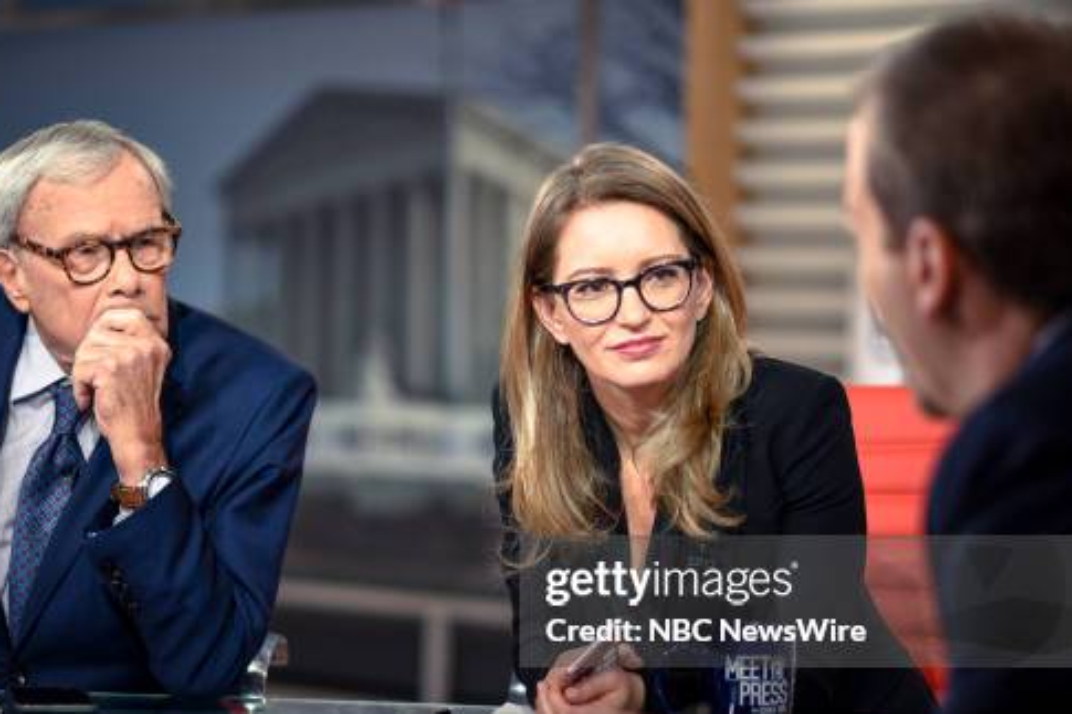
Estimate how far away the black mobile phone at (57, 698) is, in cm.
235.4
